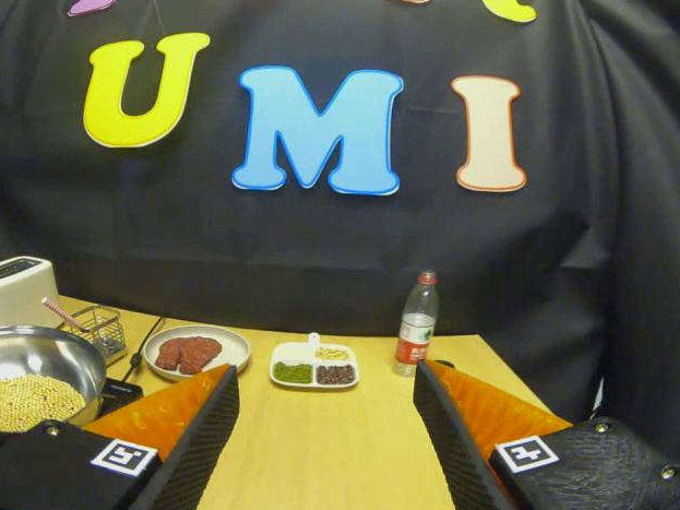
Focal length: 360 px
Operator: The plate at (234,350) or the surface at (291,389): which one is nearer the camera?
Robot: the surface at (291,389)
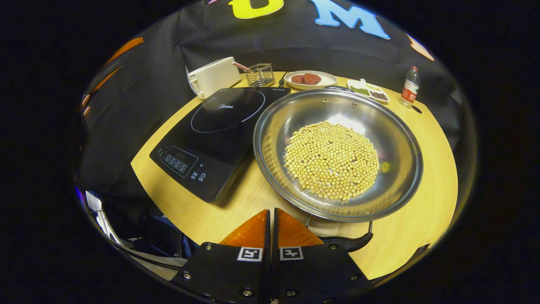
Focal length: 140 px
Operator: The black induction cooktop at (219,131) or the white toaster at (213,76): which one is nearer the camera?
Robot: the black induction cooktop
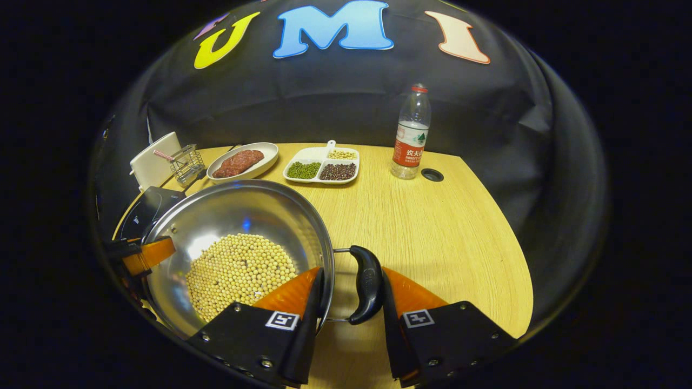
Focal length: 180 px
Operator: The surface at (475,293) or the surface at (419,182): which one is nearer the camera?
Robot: the surface at (475,293)
